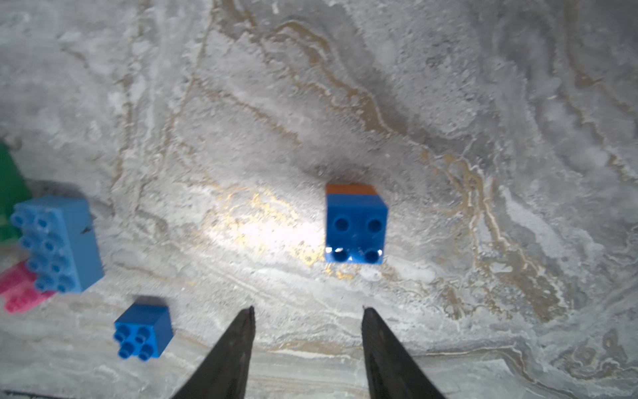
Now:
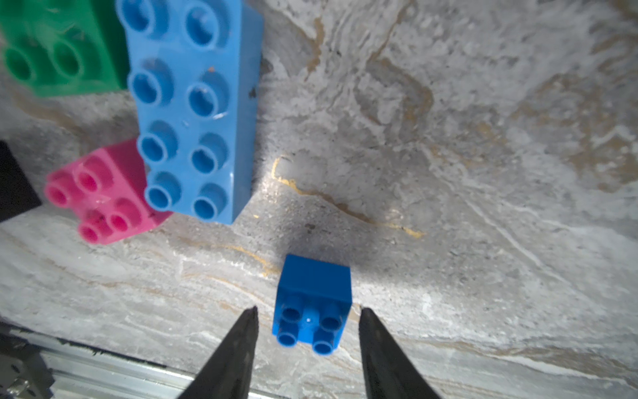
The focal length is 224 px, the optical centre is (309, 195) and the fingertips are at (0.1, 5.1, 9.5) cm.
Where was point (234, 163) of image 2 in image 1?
[75, 264]
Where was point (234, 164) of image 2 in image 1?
[75, 264]
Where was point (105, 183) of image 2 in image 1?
[17, 282]
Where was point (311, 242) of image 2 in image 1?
[143, 295]
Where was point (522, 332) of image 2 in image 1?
[275, 332]
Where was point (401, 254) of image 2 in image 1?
[190, 295]
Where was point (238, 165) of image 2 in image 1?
[78, 264]
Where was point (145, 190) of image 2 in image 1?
[33, 282]
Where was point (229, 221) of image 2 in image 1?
[81, 291]
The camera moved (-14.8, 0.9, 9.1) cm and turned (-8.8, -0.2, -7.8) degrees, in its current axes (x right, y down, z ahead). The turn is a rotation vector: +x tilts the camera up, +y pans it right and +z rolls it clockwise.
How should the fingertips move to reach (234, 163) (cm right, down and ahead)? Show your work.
Same point in image 1: (75, 264)
Lens distortion: small
With the camera's turn undone = (75, 264) rotated by (8.8, 0.2, 7.8) degrees = (77, 197)
Parallax in x = 77 - 234 = -157 px
Pixels from centre = 77 - 309 = -232 px
Depth = (focal length · move right - pixels from centre · move ahead) / parallax = (224 · (-14.8) - (-232) · 9.1) / (-157) = (-3315.2 - (-2111.2)) / (-157) = -1204 / (-157) = 7.7 cm
Right of the camera = (x - centre x) · depth / focal length = (234 - 309) · 7.7 / 224 = -2.6 cm
Down from the camera = (y - centre y) · depth / focal length = (163 - 195) · 7.7 / 224 = -1.1 cm
Offset = (right, down, depth) - fingertips = (-2.6, -1.1, 7.7) - (0.1, 5.1, 9.5) = (-2.7, -6.2, -1.8) cm
Between the fingers? no
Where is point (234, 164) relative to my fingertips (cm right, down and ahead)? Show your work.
Same point in image 1: (75, 264)
Lens distortion: small
With the camera's turn undone = (75, 264) rotated by (8.8, 0.2, 7.8) degrees = (77, 197)
Parallax in x = 77 - 234 = -157 px
Pixels from centre = 77 - 309 = -232 px
Depth = (focal length · move right - pixels from centre · move ahead) / parallax = (224 · (-14.8) - (-232) · 9.1) / (-157) = (-3315.2 - (-2111.2)) / (-157) = -1204 / (-157) = 7.7 cm
Right of the camera = (x - centre x) · depth / focal length = (234 - 309) · 7.7 / 224 = -2.6 cm
Down from the camera = (y - centre y) · depth / focal length = (164 - 195) · 7.7 / 224 = -1.1 cm
Offset = (right, down, depth) - fingertips = (-2.6, -1.1, 7.7) - (0.1, 5.1, 9.5) = (-2.7, -6.2, -1.8) cm
Between the fingers? no
